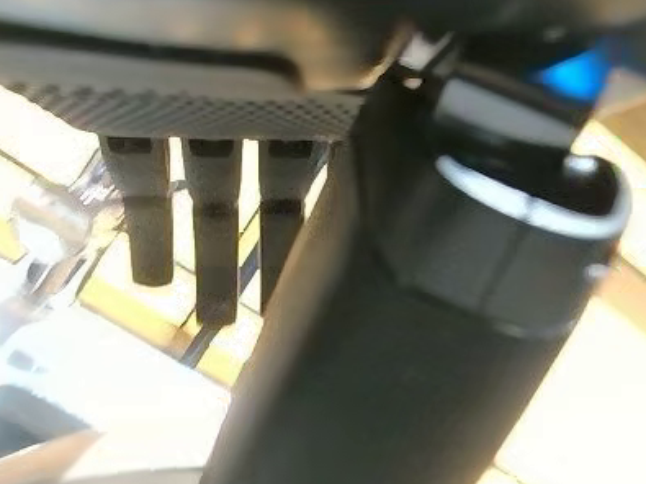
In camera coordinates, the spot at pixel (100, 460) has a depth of 128 millimetres.
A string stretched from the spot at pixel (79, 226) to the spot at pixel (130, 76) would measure 246 millimetres.
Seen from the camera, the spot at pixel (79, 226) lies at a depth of 278 millimetres.
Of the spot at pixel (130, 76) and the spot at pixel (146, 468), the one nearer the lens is the spot at pixel (130, 76).
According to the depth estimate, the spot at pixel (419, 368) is 61 millimetres from the camera.
